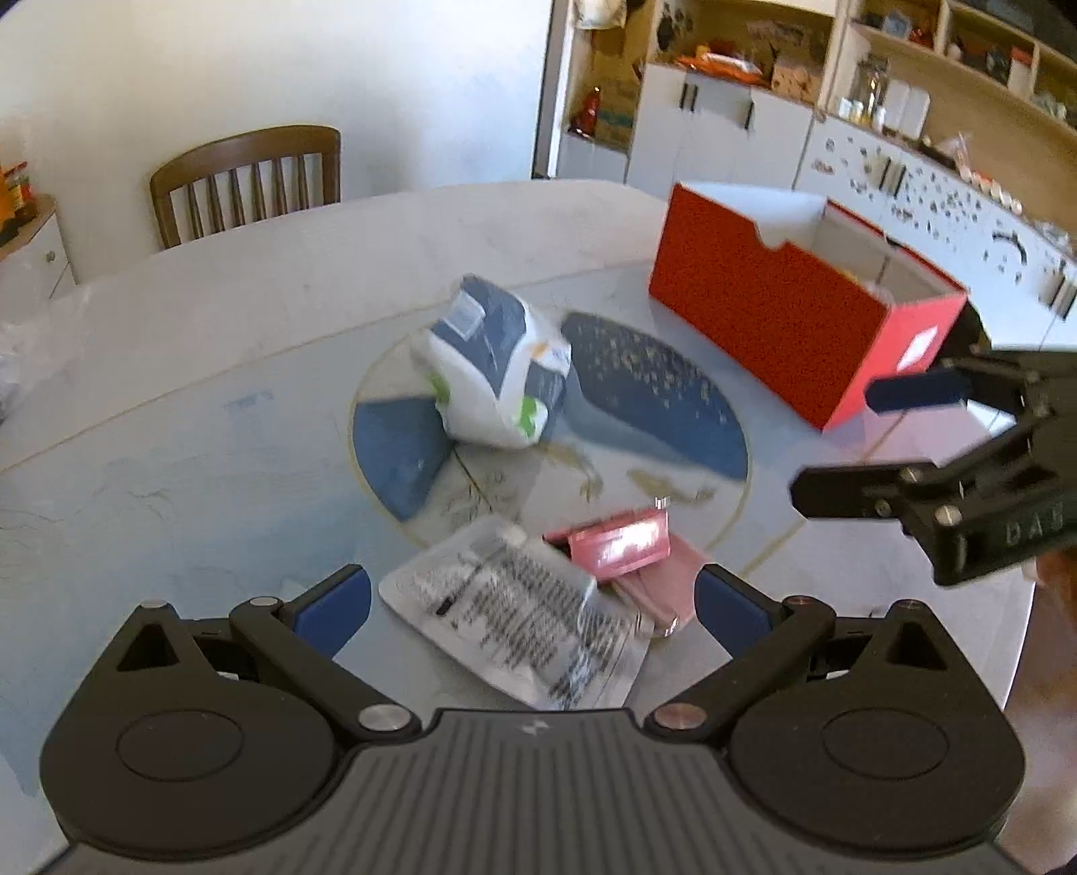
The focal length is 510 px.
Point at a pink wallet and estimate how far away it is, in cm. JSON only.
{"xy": [622, 549], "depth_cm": 21.4}
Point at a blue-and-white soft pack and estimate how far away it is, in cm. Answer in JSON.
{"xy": [495, 374], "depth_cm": 25.8}
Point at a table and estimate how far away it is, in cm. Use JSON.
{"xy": [202, 351], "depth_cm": 31.8}
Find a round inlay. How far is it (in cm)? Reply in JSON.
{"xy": [645, 398], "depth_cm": 32.8}
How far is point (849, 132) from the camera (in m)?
1.41
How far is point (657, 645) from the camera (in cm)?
20.6
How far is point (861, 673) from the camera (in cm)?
6.1
